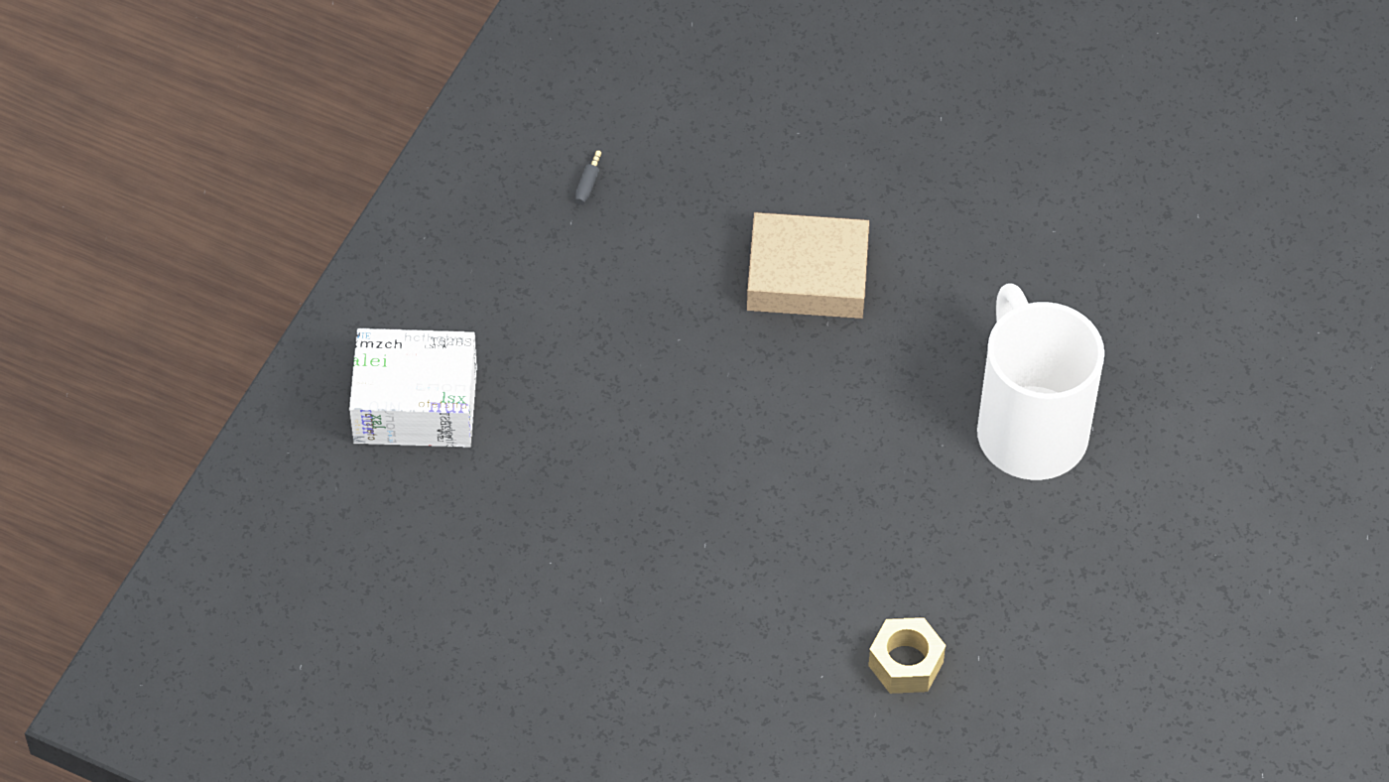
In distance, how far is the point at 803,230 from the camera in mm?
2373

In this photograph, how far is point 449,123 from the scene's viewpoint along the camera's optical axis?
2445mm

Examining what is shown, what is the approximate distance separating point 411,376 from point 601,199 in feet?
0.663

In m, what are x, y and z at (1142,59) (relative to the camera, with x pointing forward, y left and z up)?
(2.481, -0.295, 0.218)

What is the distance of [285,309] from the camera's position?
3.285 metres

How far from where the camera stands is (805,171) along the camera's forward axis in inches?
95.57

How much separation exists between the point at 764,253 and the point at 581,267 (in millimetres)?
117

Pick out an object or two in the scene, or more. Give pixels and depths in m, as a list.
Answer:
- mug [1038,387]: 2.333 m

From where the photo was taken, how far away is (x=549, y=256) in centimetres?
238.8

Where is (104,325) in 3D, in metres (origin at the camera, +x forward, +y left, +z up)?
(3.273, 0.512, 0.056)

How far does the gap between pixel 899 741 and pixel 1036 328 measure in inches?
10.61

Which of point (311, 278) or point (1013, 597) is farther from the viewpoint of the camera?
point (311, 278)

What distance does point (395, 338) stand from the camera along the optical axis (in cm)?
230.5

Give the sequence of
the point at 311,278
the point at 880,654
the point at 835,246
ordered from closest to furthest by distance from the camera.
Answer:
the point at 880,654
the point at 835,246
the point at 311,278

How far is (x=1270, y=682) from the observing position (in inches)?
87.62

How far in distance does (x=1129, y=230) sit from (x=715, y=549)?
14.01 inches

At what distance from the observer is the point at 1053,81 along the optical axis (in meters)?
2.469

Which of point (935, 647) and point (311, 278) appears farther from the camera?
point (311, 278)
